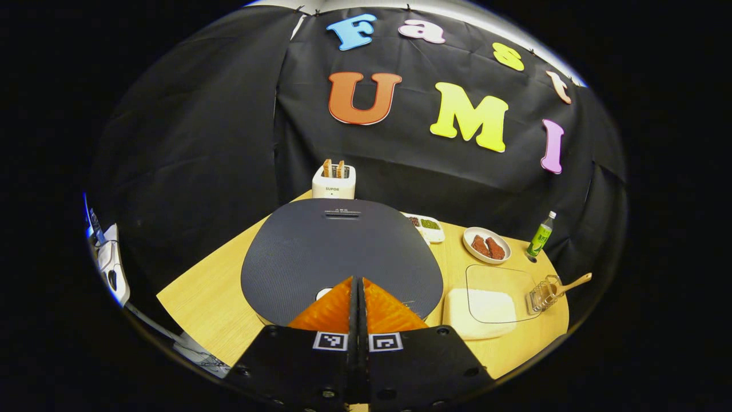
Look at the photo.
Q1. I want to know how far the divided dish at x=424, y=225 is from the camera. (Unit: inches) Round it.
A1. ~23 inches

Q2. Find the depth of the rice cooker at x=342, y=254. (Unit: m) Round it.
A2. ~0.18 metres

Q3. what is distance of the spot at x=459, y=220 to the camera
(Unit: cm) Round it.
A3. ~75 centimetres

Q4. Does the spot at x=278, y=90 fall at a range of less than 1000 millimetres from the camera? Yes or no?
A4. yes

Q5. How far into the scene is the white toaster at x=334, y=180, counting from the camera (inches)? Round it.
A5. ~19 inches

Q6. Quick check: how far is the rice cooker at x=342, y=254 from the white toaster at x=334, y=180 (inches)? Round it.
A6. ~13 inches

